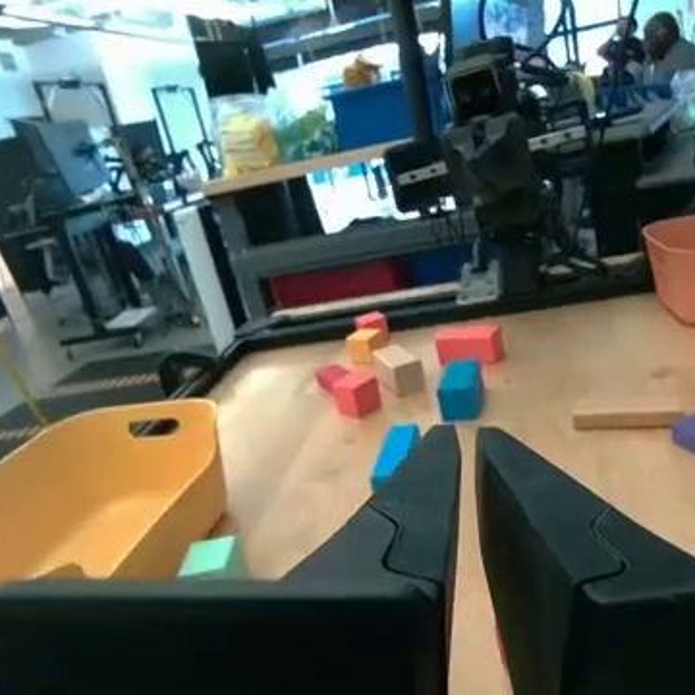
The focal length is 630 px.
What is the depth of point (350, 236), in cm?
229.1
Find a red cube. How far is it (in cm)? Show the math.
Location: (358, 392)
Opposite edges: (336, 405), (377, 384)
Size in pixels = √((377 - 336)² + (405 - 384)²) = 46 px
Physical size ≈ 4.3 cm
Distance = focal length × physical size / size in pixels = 630 × 4.3 / 46 = 58.9 cm
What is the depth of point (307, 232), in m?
2.752
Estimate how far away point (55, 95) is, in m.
4.553
